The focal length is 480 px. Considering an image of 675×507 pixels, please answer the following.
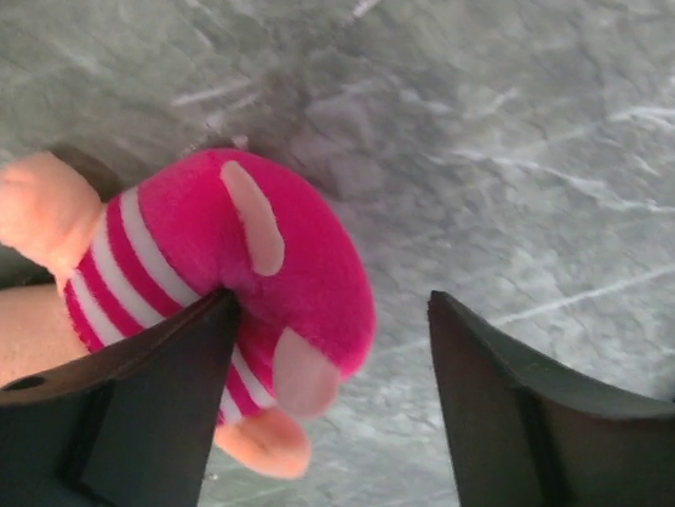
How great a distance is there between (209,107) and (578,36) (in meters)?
0.12

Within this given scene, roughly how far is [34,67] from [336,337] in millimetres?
112

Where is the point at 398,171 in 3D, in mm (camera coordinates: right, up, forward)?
(22, 30, 170)

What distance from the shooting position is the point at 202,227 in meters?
0.13

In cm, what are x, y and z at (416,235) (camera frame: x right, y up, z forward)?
(3.2, 0.7, 19.4)

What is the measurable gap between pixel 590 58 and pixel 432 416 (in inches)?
9.06

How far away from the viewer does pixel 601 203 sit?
199mm

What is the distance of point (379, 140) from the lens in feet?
0.53

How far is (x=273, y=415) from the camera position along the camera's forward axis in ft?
0.54

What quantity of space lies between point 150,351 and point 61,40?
88 mm

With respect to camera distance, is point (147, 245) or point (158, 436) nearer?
point (158, 436)

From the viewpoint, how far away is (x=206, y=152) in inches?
5.56

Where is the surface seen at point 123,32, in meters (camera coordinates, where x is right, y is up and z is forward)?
(-0.057, 0.059, 0.125)

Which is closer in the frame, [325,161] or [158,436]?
[158,436]

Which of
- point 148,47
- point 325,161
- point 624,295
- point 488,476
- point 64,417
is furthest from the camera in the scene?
point 624,295

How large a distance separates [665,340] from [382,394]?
0.18 meters

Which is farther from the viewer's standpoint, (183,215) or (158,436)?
(183,215)

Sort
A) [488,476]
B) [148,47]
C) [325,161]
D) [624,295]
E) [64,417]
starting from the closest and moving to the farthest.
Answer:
[64,417] → [488,476] → [148,47] → [325,161] → [624,295]

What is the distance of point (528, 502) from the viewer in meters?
0.07

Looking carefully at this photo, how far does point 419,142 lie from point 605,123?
71mm

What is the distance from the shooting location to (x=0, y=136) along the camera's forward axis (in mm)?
139

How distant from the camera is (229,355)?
0.15 m

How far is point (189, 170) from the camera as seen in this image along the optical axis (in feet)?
0.45
